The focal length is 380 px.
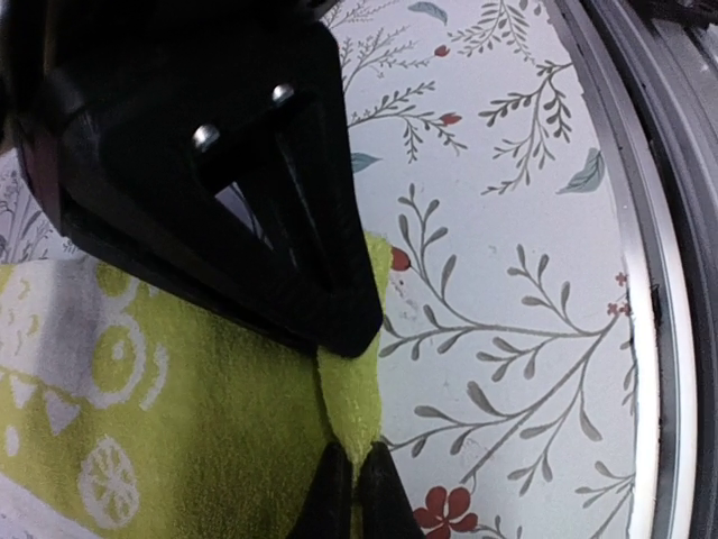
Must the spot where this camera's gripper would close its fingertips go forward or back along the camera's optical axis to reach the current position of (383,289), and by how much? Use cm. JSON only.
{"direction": "forward", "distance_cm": 2.4}

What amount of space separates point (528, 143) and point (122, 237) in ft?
0.432

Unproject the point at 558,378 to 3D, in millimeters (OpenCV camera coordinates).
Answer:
(58, 33, 96)

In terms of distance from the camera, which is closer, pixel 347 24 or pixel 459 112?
pixel 459 112

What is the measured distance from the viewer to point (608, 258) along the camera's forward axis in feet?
0.342

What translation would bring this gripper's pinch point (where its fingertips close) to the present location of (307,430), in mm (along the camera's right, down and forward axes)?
(-14, -5, 7)

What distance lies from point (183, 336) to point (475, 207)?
0.347 feet

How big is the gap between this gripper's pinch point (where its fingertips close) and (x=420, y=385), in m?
0.027

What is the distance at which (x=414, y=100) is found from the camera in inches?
5.68

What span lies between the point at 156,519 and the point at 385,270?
0.371 feet

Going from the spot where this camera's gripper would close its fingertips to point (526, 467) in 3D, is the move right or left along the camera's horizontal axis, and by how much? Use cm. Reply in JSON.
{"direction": "right", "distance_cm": 4.7}

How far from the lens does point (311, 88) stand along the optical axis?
0.269 ft

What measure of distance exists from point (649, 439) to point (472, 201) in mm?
96

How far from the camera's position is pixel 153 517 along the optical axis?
9.4 centimetres

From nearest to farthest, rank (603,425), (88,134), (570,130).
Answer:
(88,134)
(603,425)
(570,130)

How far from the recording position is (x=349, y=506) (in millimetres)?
67

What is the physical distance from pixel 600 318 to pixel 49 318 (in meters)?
0.219

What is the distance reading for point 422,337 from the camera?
4.33 inches

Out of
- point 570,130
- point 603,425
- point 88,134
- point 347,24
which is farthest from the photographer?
point 347,24

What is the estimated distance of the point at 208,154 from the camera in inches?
2.57

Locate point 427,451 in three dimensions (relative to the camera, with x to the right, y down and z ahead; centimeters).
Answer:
(2.0, 5.2, 9.7)

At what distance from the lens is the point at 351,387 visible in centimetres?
10.1

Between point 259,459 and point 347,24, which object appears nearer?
point 259,459

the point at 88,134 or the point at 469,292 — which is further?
the point at 469,292

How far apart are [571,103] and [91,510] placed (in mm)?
243

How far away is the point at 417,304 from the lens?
0.114 m

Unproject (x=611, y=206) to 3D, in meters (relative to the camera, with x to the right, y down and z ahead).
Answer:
(0.088, -0.020, 0.110)
